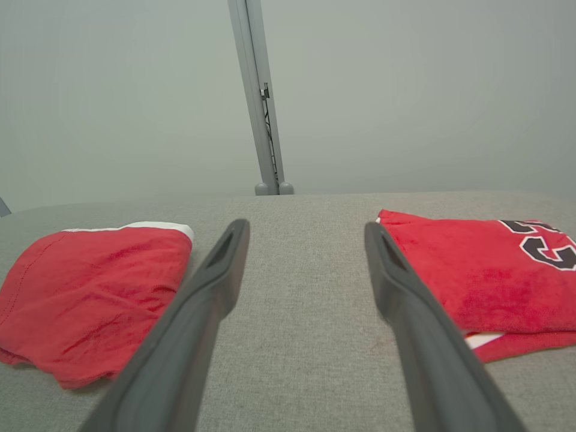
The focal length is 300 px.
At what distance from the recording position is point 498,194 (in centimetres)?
44.1

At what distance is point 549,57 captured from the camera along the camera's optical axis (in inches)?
20.96

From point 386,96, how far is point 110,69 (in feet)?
2.174

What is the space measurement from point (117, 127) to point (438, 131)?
82.7 cm

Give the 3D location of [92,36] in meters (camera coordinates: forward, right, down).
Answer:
(0.694, -0.454, -0.417)

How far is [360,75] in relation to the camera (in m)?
0.628

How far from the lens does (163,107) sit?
761 mm

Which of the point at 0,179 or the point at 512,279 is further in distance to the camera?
the point at 0,179

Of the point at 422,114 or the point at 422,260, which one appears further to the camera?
the point at 422,114

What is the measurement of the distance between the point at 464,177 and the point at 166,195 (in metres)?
0.838

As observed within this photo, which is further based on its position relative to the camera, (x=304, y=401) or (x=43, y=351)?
(x=43, y=351)

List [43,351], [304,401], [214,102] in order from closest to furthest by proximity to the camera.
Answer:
[304,401] < [43,351] < [214,102]

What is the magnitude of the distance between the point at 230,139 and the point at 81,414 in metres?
0.647

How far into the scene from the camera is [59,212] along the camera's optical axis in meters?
0.570

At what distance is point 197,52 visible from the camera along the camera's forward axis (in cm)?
67.1

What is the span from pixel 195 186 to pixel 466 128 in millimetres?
727

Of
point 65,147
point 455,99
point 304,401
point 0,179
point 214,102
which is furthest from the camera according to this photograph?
point 0,179

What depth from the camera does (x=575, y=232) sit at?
0.332 m

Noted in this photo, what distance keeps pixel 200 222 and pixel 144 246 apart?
132mm

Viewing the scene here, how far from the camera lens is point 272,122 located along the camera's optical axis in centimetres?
72.9

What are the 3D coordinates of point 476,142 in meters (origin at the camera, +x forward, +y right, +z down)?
(0.654, 0.442, -0.173)

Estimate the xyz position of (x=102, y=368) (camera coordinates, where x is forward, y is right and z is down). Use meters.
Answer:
(0.238, -0.145, 0.119)

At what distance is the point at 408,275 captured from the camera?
0.082 meters
